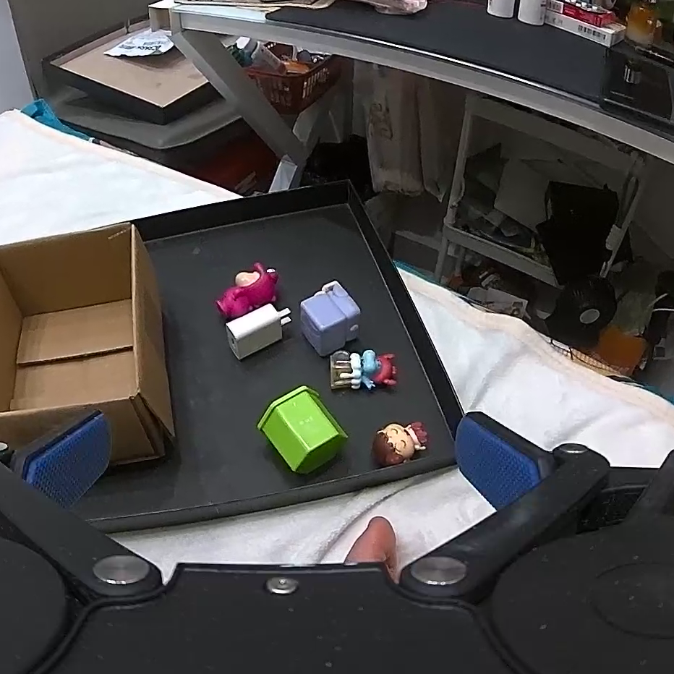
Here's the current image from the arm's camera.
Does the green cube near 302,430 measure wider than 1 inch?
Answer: yep
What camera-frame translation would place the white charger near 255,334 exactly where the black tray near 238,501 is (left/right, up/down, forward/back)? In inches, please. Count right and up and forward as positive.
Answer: (-0.3, -4.5, -3.9)
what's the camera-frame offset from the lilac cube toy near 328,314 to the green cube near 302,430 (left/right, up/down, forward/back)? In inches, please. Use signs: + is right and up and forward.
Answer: (-1.0, -3.1, -3.1)
